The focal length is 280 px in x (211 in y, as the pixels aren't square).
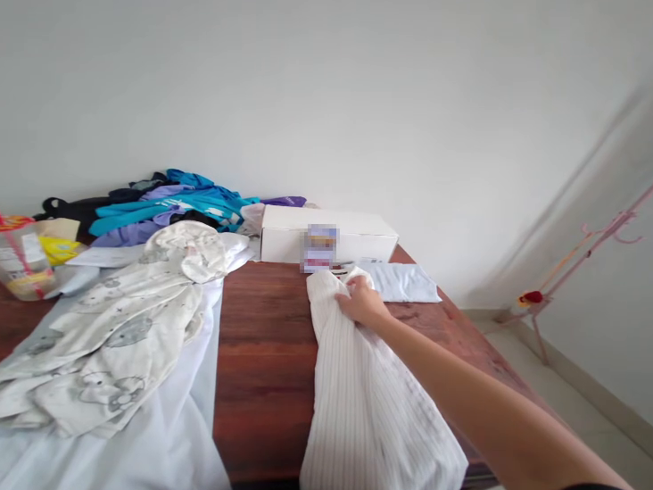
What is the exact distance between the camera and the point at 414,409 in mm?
343

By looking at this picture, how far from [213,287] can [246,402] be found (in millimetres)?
280

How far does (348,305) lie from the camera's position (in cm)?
48.2

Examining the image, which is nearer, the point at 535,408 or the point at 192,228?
the point at 535,408

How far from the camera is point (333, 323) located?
458mm

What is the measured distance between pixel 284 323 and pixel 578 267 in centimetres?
136.6

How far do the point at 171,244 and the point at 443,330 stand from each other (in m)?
0.629

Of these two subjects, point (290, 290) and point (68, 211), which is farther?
point (68, 211)

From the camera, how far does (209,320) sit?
0.452 meters

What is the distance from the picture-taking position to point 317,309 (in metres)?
0.502

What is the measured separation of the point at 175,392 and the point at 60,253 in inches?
19.77

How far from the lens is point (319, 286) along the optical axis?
561mm

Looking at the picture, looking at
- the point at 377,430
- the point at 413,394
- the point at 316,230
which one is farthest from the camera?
the point at 316,230

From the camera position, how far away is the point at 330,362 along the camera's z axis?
0.375 m

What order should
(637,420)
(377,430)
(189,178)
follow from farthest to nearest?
(637,420), (189,178), (377,430)

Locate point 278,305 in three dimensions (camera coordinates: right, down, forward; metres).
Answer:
(-0.095, 0.161, 0.537)

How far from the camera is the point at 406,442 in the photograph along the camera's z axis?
30.0 centimetres

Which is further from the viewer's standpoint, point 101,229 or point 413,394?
point 101,229

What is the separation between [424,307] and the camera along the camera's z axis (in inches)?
23.54

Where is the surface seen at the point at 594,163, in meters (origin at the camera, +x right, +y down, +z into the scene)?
(1.081, -0.428, 1.153)

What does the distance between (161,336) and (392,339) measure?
0.328 metres

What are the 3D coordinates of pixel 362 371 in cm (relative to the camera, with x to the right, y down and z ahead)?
(5.3, 24.1, 37.8)

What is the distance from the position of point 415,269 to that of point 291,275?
0.985ft
